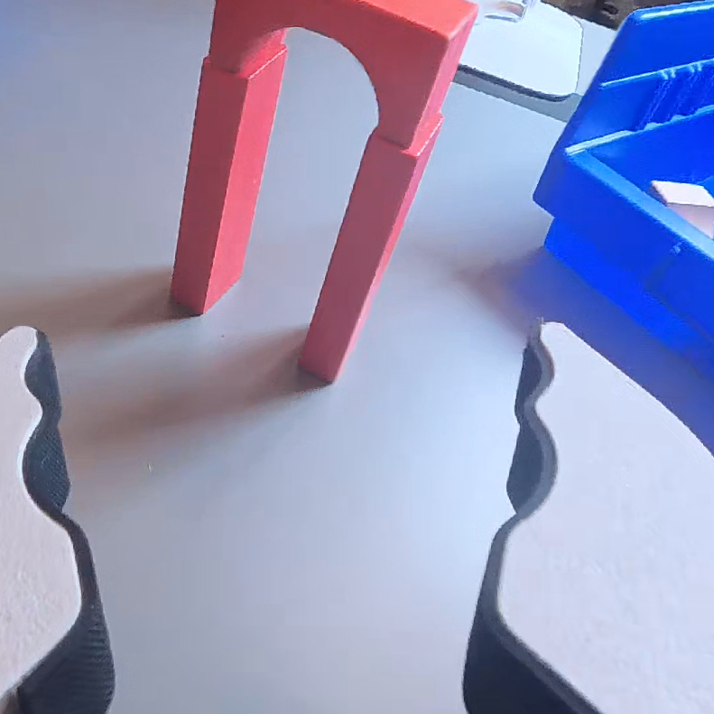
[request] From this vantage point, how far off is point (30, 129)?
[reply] 0.305 m
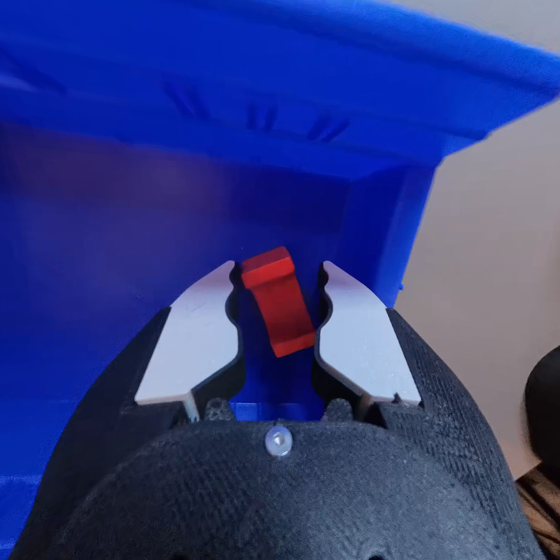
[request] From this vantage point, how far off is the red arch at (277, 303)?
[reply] 0.135 m
